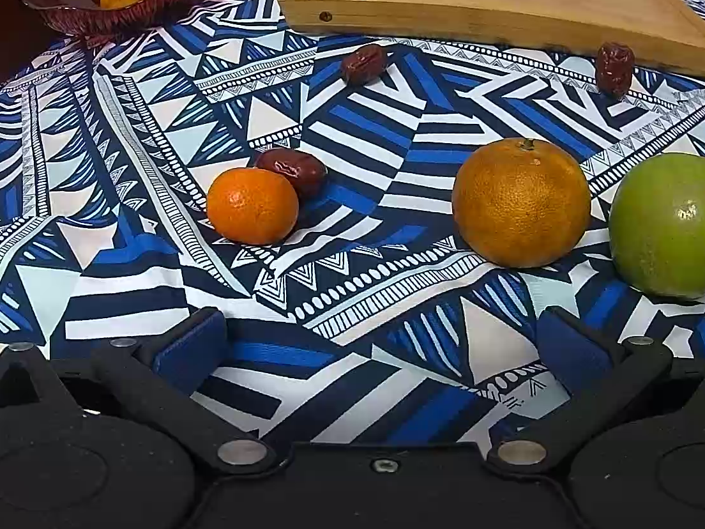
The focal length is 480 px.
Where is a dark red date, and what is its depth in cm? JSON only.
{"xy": [295, 170], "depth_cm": 19.3}
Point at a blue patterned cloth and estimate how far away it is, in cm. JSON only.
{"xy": [132, 257], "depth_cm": 16.1}
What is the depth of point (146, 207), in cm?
18.1
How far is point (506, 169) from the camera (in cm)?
15.8
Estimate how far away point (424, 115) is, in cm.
24.1
